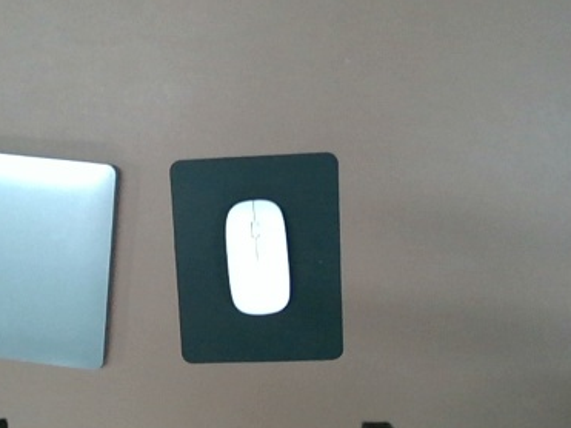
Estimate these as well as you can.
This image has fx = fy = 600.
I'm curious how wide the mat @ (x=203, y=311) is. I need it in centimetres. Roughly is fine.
Close to 17 cm.

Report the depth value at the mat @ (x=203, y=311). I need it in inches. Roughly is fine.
The depth is 24 in.

